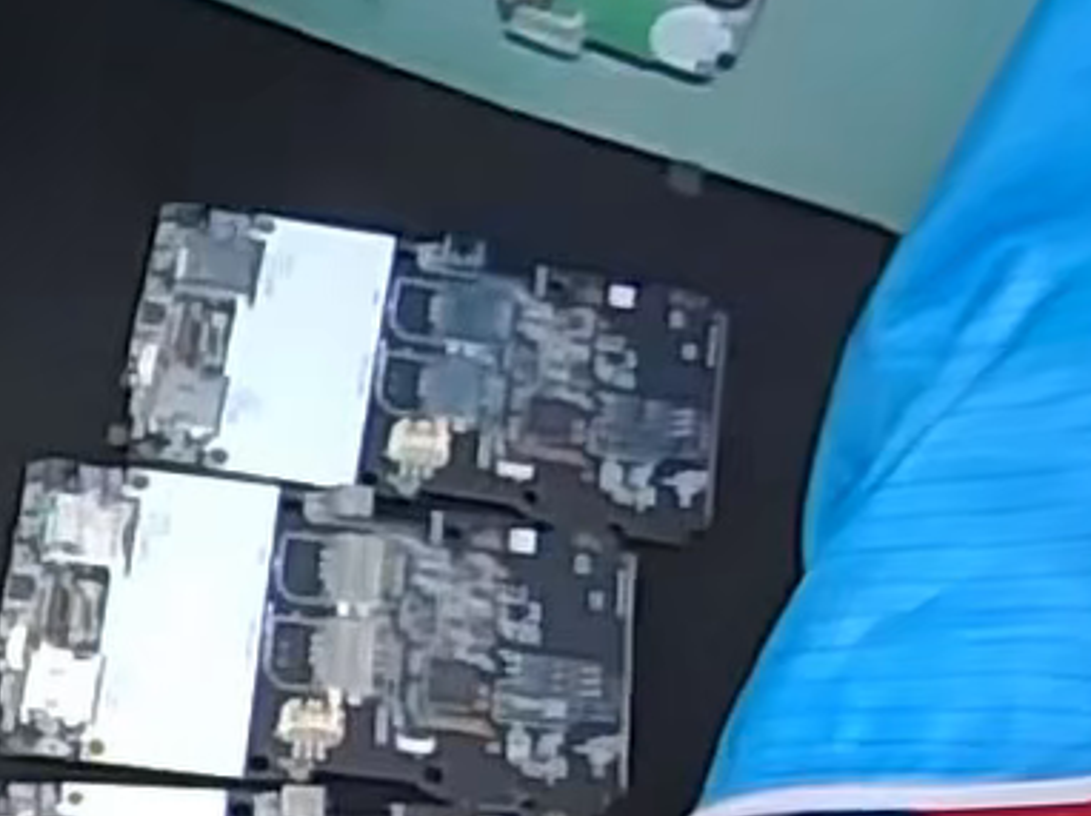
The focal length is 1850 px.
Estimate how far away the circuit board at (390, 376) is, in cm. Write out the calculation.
Opposite edges: (134, 322), (719, 415)
Real size ≈ 13.2 cm
Size in pixels = √((719 − 134)² + (415 − 322)²) = 592 px
Distance = focal length × real size / size in pixels = 1850 × 13.2 / 592 = 41.2 cm
